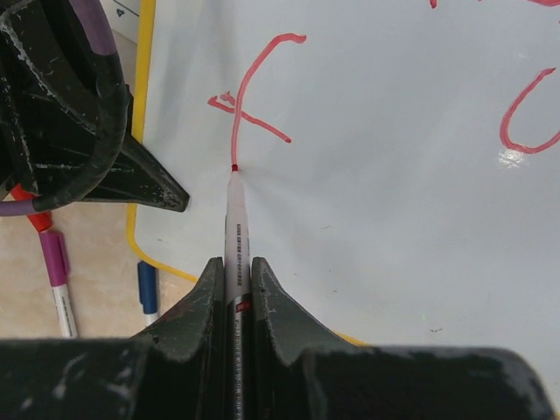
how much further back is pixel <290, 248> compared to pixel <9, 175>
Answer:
46 mm
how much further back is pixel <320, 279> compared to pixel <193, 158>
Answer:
48 mm
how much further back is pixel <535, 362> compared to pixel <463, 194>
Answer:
78 mm
